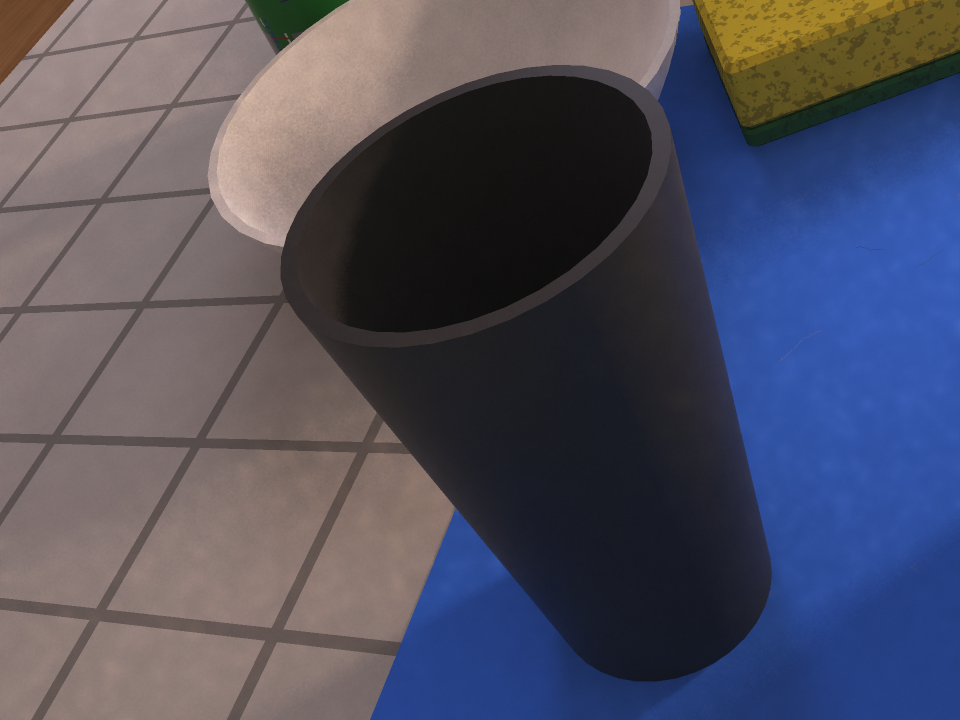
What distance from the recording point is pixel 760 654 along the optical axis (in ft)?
0.86

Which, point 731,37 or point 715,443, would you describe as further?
point 731,37

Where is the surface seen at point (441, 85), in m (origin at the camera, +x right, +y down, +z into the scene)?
(-0.013, -0.091, 0.442)

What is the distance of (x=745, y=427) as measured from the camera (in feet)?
1.00

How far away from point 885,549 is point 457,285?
101mm

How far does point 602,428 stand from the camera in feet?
0.69

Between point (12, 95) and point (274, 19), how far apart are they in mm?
211

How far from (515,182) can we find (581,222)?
15mm

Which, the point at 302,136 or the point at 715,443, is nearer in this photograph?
the point at 715,443

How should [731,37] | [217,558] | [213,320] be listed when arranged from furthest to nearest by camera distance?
[213,320] > [731,37] > [217,558]

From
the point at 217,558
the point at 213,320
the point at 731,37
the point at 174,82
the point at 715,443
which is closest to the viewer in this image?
the point at 715,443

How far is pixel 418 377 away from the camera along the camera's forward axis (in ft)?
0.65

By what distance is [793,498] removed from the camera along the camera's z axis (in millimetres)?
286

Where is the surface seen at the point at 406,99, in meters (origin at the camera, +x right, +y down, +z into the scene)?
(-0.024, -0.086, 0.442)

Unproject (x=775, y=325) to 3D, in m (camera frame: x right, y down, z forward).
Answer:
(0.072, -0.008, 0.323)

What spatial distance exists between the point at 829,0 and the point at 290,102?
0.17 meters

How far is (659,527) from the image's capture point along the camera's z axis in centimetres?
23.1

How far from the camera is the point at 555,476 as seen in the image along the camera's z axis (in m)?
0.21

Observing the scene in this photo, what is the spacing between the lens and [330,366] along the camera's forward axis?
1.244 ft

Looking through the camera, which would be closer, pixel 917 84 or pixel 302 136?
pixel 917 84

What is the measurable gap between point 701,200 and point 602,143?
14.1cm

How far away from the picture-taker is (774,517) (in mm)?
284

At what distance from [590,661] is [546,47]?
0.23 metres
